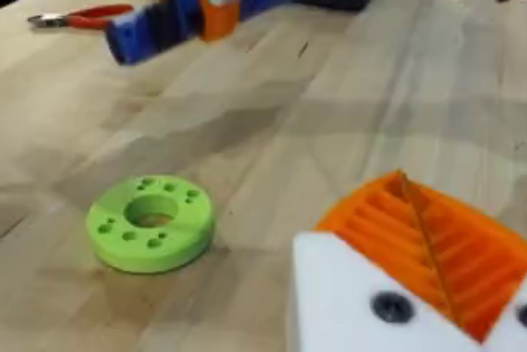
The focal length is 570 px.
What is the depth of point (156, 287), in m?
0.37
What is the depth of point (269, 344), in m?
0.34
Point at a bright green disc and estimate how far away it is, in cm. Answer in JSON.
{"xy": [151, 218], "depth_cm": 41.9}
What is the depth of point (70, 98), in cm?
57.2
